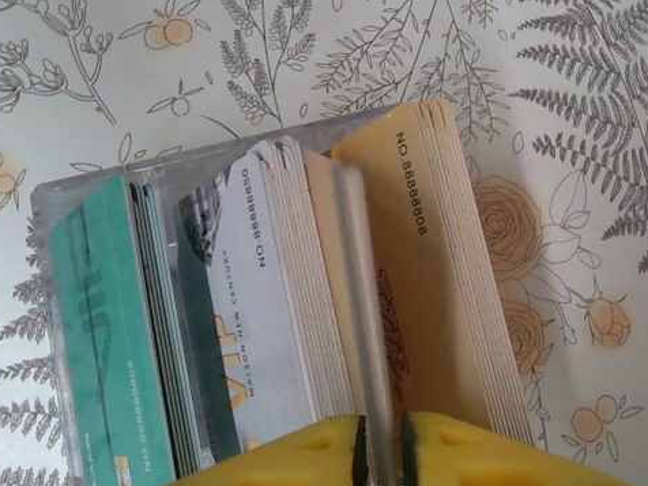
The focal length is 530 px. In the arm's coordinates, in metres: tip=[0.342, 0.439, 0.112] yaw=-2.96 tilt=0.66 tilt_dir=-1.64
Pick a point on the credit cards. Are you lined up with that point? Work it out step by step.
Credit cards: pixel (259, 292)
Where the gripper would land, going straight down: (358, 415)
Gap right in the picture ≈ -0.024 m
Gap up in the picture ≈ 0.029 m
Picture right, in the arm's axes = (cos(yaw), sin(yaw)) = (cos(-2.96), sin(-2.96)) = (-0.984, -0.181)
Picture up, in the arm's axes = (-sin(yaw), cos(yaw)) = (0.181, -0.984)
Move = gap right · picture right + gap up · picture up = -0.024 · (-0.984, -0.181) + 0.029 · (0.181, -0.984) = (0.029, -0.024) m
New position = tip + move = (0.342, 0.439) + (0.029, -0.024) = (0.371, 0.415) m
Length of the move = √(0.029² + (-0.024)²) = 0.038 m
Lined up (within 0.02 m)? 0.038 ≥ 0.02, so no
